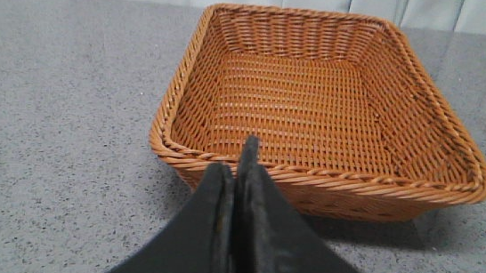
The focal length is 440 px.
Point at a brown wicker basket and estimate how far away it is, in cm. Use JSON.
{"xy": [311, 101], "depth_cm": 47.9}
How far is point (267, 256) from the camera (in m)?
0.068
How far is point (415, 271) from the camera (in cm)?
30.8
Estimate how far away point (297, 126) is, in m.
0.436
